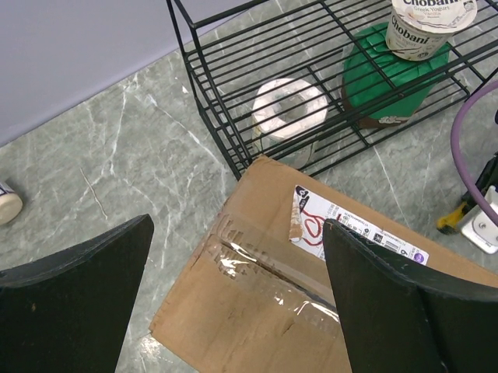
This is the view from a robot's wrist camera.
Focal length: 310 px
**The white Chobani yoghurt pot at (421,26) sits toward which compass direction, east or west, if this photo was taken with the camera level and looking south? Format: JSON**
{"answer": "west"}

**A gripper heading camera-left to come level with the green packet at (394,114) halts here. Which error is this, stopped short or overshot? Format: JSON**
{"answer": "overshot"}

